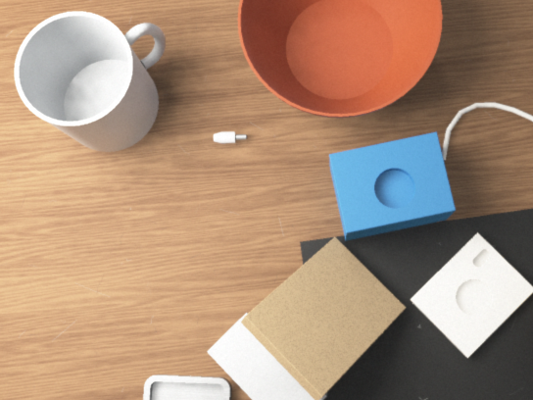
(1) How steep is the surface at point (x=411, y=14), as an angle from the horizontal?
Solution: 59°.
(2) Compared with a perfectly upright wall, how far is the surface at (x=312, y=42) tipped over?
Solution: 90°.
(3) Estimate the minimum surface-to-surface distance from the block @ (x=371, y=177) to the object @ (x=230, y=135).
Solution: 0.082 m.
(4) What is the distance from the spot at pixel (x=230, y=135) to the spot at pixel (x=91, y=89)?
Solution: 0.144 m.
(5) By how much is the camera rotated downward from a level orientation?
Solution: 79°.
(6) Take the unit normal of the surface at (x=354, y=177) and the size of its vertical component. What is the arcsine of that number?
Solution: 90°.
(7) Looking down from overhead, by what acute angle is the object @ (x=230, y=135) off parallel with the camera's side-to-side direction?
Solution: 1°.
